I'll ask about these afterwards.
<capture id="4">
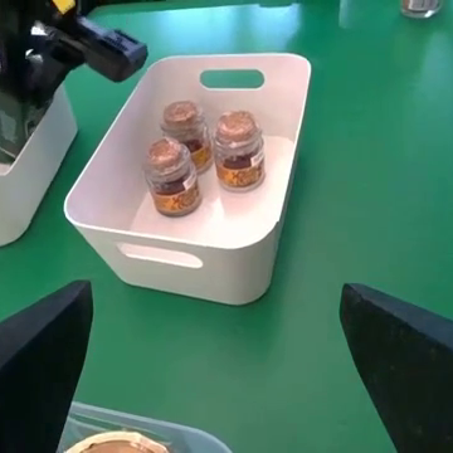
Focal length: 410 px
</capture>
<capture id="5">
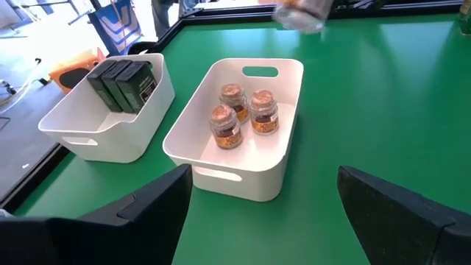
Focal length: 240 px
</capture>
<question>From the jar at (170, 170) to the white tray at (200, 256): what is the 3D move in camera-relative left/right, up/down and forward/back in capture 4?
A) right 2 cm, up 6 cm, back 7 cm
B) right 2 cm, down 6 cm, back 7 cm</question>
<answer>B</answer>
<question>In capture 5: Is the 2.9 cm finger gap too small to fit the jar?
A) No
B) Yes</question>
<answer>B</answer>
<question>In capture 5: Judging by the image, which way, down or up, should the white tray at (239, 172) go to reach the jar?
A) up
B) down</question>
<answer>A</answer>
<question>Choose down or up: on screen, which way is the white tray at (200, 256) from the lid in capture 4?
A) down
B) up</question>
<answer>A</answer>
